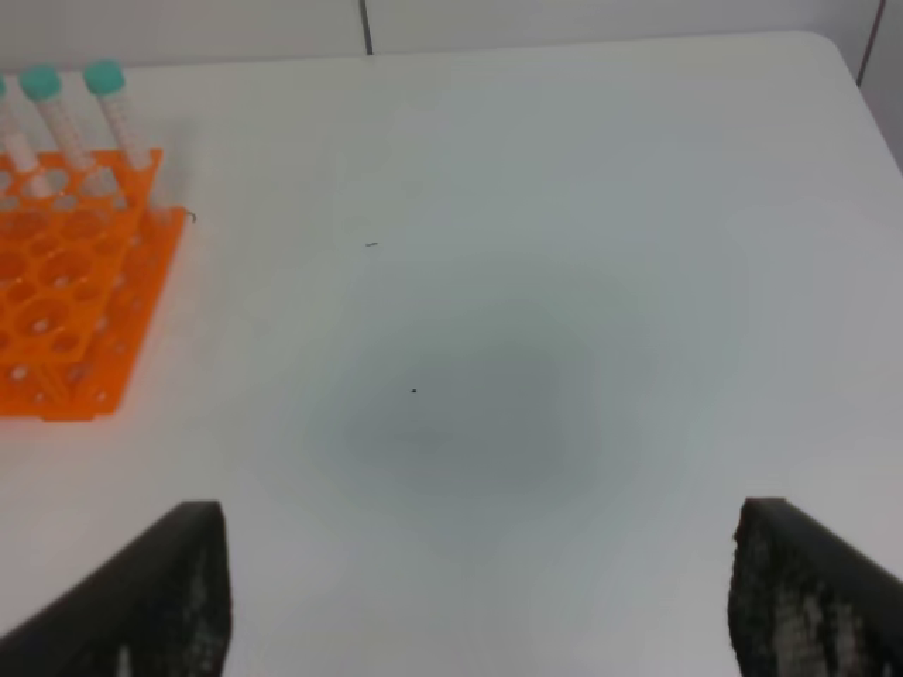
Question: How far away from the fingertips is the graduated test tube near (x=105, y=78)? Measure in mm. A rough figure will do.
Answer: roughly 441 millimeters

